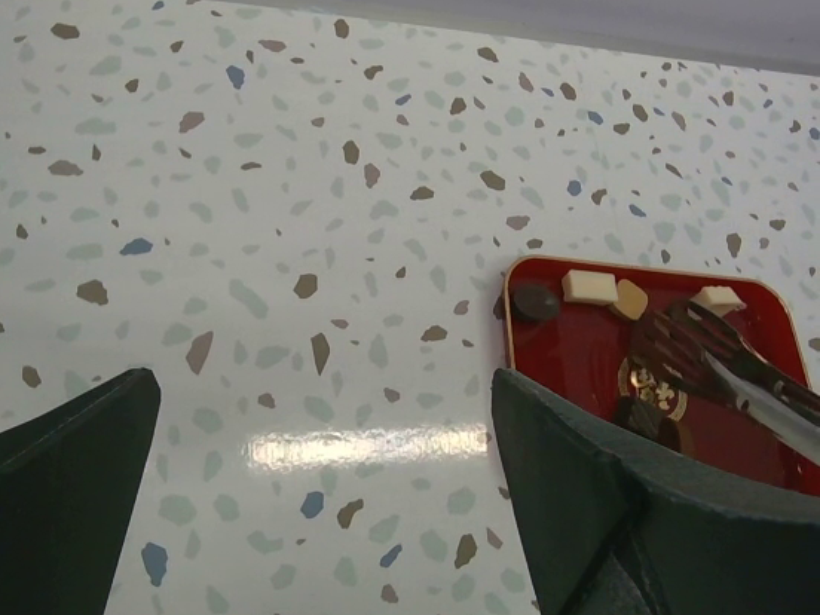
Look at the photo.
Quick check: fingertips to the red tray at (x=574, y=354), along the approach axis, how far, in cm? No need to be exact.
15 cm
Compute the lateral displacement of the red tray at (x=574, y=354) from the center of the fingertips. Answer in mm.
163 mm to the right
